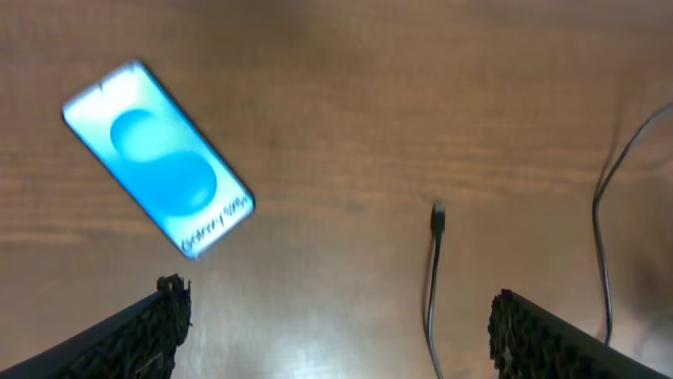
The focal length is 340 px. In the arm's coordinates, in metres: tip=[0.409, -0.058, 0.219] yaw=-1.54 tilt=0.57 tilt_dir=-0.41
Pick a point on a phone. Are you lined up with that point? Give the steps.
Phone: pixel (158, 158)
Spot straight below the gripper: (272, 239)
Error right in the image ≈ -0.096 m
Error up in the image ≈ 0.070 m
Image right, in the arm's axes = (cos(yaw), sin(yaw)) = (cos(-1.54), sin(-1.54)) = (0.031, -1.000)
Image up, in the arm's axes = (-sin(yaw), cos(yaw)) = (1.000, 0.031)
Move = error right × image right + error up × image up = -0.096 × (0.031, -1.000) + 0.070 × (1.000, 0.031) = (0.067, 0.098) m
Goal = tip + move = (0.409, -0.058) + (0.067, 0.098) = (0.476, 0.040) m
Distance to move = √(0.067² + 0.098²) = 0.119 m
Lined up (within 0.02 m)? 0.119 ≥ 0.02, so no
